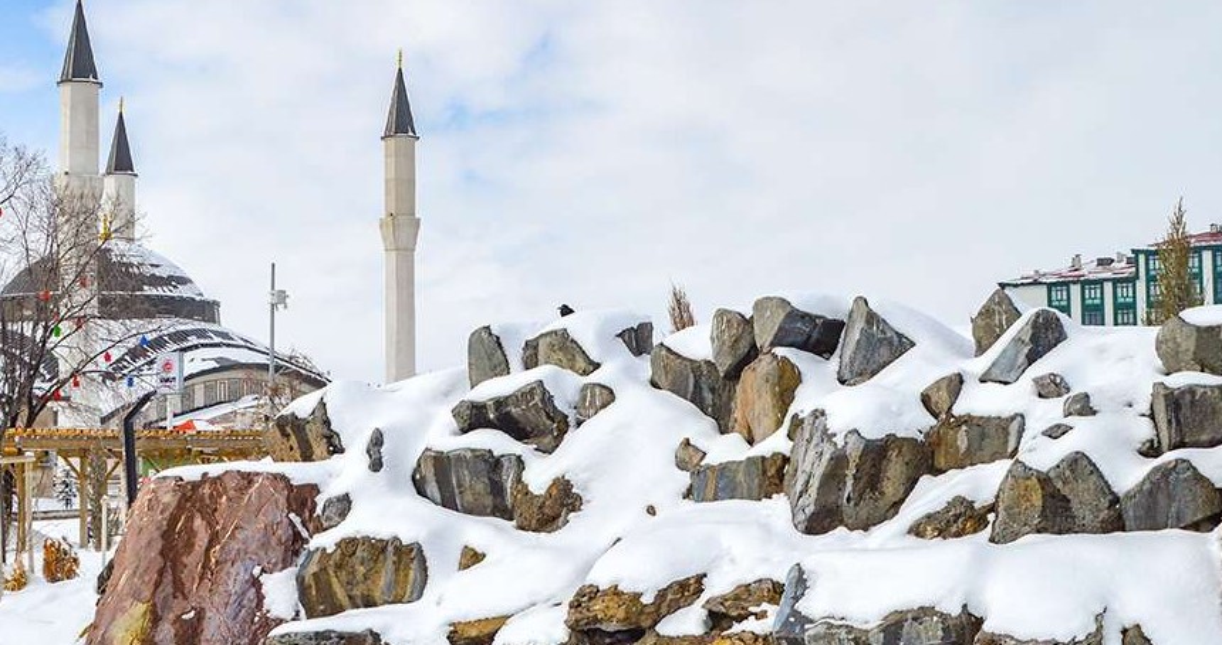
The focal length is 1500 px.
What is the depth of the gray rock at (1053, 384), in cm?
1147.7
